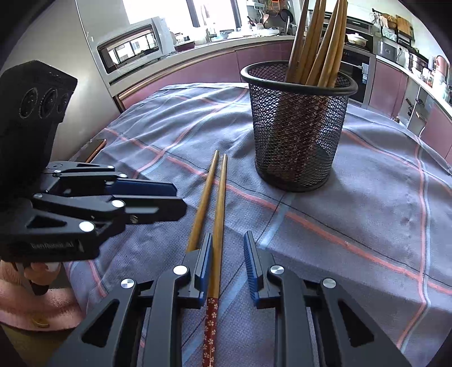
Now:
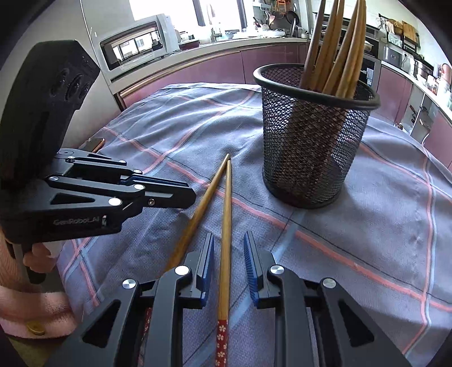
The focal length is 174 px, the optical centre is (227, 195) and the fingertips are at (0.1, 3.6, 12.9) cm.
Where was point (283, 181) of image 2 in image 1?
[273, 167]
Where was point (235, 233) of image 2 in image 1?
[230, 215]
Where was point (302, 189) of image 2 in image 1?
[291, 173]
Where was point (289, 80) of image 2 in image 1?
[276, 76]
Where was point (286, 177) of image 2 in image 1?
[275, 164]
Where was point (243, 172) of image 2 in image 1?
[237, 162]
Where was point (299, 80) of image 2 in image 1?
[285, 75]
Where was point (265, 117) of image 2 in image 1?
[254, 111]
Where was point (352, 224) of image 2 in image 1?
[342, 206]
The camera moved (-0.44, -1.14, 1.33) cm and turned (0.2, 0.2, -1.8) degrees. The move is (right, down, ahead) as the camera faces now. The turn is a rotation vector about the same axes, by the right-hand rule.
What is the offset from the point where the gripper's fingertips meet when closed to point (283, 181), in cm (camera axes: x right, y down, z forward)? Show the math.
In image 1: (273, 167)
Lens distortion: small
With the camera's turn undone = (273, 167) rotated by (-0.2, -0.2, 1.8) degrees = (273, 169)
Parallax in y = 169 - 181 = -12 px
Pixels from centre = 169 - 195 = -26 px
Depth = (focal length * move down - pixels from centre * move ahead) / parallax = (174 * (-1.14) - (-26) * 1.33) / (-12) = (-198.36 - (-34.58)) / (-12) = -163.78 / (-12) = 13.6 cm
Right of the camera ≈ 4.6 cm
Down from the camera ≈ -1.1 cm
Offset = (right, down, depth) - fingertips = (4.6, -1.1, 13.6) - (0.1, 3.6, 12.9) = (4.5, -4.7, 0.7) cm
If I closed now, would that point be between the fingertips? no
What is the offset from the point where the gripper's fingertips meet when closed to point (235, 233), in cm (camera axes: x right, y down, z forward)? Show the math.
In image 1: (230, 215)
Lens distortion: small
With the camera's turn undone = (230, 215) rotated by (-0.2, -0.2, 1.8) degrees = (229, 216)
Parallax in y = 216 - 233 = -17 px
Pixels from centre = 216 - 195 = 21 px
Depth = (focal length * move down - pixels from centre * move ahead) / parallax = (174 * (-1.14) - 21 * 1.33) / (-17) = (-198.36 - 27.93) / (-17) = -226.29 / (-17) = 13.3 cm
Right of the camera = (x - centre x) * depth / focal length = (235 - 227) * 13.3 / 174 = 0.6 cm
Down from the camera = (y - centre y) * depth / focal length = (233 - 195) * 13.3 / 174 = 2.9 cm
Offset = (right, down, depth) - fingertips = (0.6, 2.9, 13.3) - (0.1, 3.6, 12.9) = (0.5, -0.7, 0.4) cm
If I closed now, would that point be between the fingertips? maybe
